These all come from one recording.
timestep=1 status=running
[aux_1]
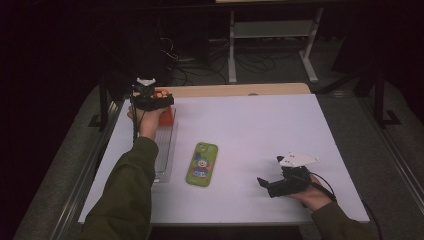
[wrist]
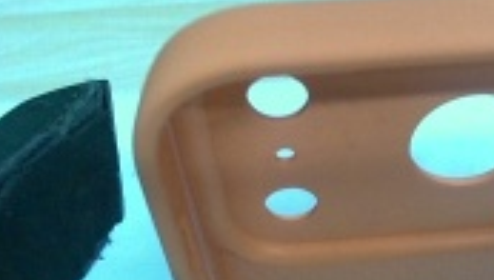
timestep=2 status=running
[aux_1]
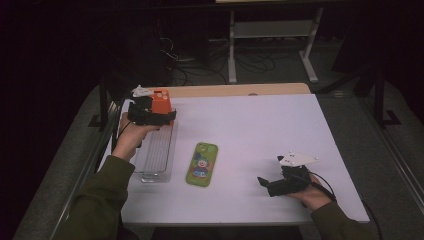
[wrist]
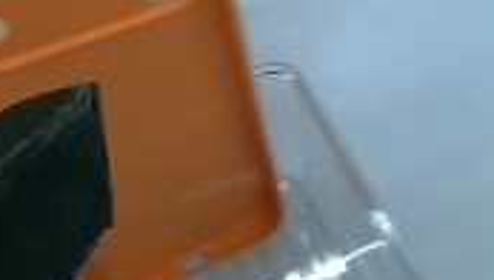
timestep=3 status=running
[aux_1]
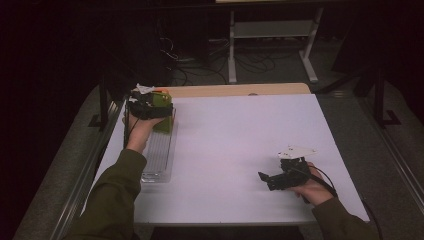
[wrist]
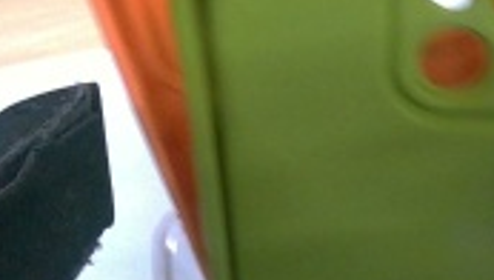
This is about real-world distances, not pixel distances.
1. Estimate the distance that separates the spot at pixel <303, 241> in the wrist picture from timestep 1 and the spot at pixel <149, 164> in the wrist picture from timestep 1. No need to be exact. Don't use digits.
three centimetres
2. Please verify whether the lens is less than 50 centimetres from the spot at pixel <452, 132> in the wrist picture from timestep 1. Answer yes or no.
yes
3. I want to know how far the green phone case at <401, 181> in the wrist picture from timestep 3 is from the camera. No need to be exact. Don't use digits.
eleven centimetres
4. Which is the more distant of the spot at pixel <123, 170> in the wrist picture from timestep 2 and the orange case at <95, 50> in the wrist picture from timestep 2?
the spot at pixel <123, 170> in the wrist picture from timestep 2
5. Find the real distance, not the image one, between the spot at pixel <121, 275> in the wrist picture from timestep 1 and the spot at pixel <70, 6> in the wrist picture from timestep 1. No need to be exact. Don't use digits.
seventeen centimetres
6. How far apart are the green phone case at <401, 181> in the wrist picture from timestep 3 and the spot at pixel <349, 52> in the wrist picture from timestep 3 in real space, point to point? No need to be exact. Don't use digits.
three centimetres
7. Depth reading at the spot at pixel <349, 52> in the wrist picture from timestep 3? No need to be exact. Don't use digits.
ten centimetres
